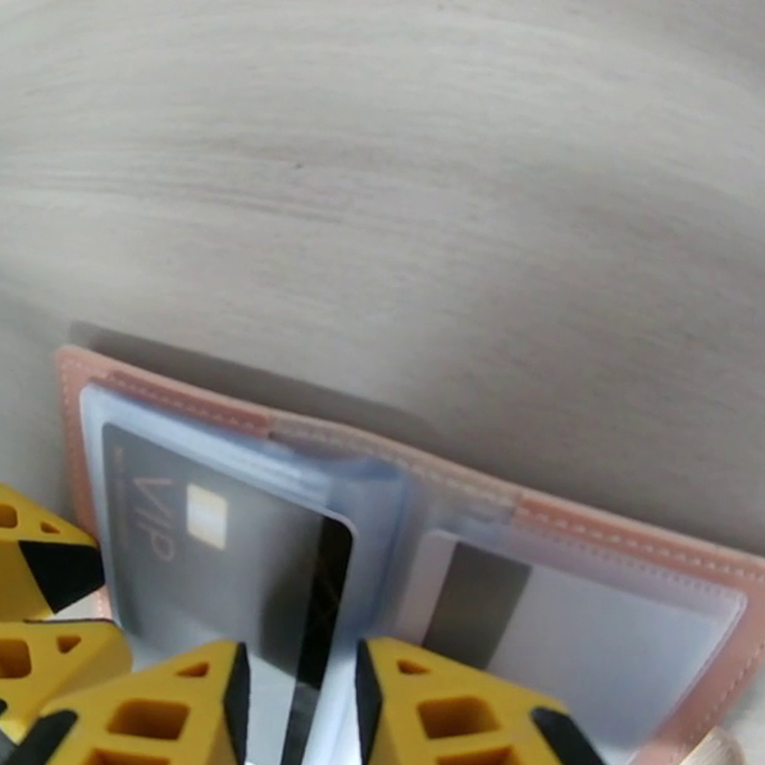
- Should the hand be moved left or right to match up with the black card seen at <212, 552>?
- left
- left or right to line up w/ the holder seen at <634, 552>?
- right
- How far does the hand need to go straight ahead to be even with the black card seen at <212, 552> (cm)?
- 1.4 centimeters
